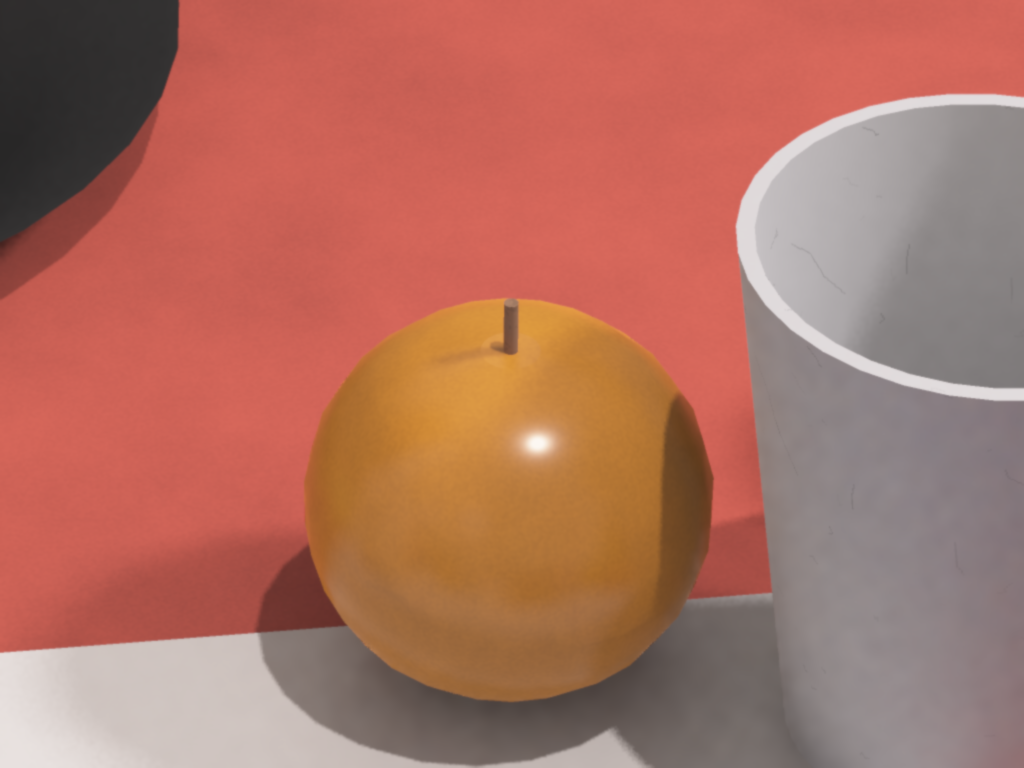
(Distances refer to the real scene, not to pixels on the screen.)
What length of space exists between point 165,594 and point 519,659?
0.086m

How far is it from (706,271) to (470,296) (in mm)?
48

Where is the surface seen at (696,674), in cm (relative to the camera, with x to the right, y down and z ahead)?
(3.3, 5.2, 78.4)

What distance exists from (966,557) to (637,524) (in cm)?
6.3

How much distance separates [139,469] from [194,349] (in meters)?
0.038

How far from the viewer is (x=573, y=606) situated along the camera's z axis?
74.1 cm

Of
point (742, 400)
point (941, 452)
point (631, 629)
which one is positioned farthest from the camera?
point (742, 400)

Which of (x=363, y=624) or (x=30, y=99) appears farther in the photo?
(x=30, y=99)

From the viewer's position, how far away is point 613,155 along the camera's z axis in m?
0.913

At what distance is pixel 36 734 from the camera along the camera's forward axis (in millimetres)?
770

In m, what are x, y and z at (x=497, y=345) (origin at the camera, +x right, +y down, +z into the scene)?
(-0.002, -0.007, 0.751)

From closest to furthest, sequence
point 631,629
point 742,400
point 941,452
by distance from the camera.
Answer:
point 941,452 → point 631,629 → point 742,400

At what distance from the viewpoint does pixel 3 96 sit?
3.004 feet

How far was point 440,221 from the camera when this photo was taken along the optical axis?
35.19 inches

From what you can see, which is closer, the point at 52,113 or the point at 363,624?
the point at 363,624

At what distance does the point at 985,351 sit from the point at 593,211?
14.7cm

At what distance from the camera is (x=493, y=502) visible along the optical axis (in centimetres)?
73.5

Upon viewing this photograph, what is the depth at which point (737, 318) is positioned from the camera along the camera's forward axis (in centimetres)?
86.9

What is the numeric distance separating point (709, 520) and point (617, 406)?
0.099ft

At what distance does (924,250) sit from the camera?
29.86 inches

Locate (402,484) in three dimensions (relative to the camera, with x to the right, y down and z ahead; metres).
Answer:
(-0.018, 0.017, 0.740)

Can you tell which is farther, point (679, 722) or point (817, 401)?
point (679, 722)

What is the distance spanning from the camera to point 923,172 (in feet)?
2.462
